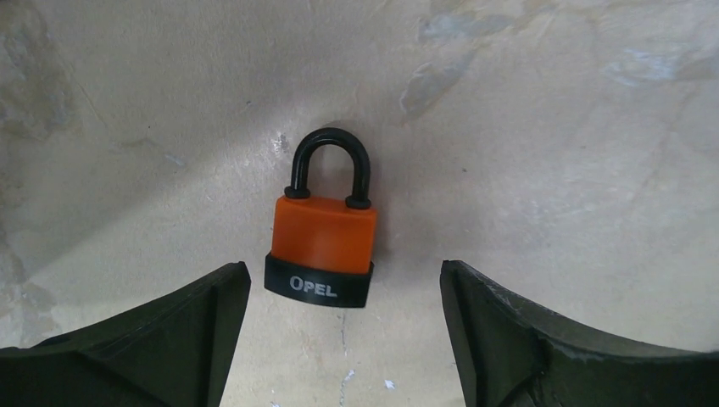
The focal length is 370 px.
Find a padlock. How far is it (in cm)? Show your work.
Position in the image: (318, 260)
Endpoints: (311, 303), (344, 131)
Size in the image = sqrt((344 - 311)**2 + (303 - 131)**2) = 175 px
Physical size ~ 7.2 cm
Distance from the camera = focal length * physical size / size in the image = 370 * 7.2 / 175 = 15.2 cm
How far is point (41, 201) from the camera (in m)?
0.182
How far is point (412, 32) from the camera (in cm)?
13.5
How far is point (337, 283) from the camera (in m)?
0.149
